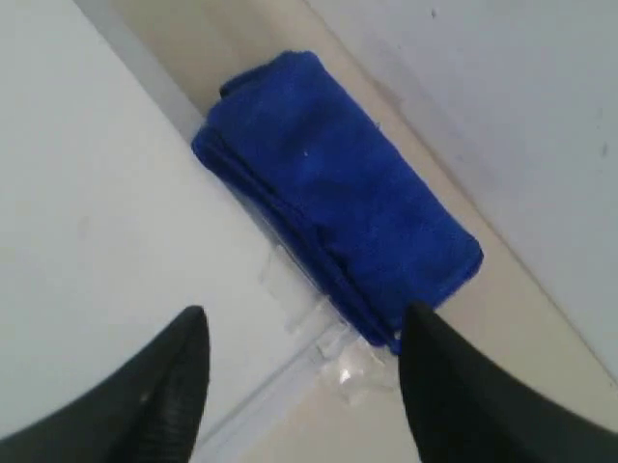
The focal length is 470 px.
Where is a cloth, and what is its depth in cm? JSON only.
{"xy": [333, 198], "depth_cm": 21.5}
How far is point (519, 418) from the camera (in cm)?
7.6
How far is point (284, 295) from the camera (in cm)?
23.3
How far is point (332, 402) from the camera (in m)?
0.230
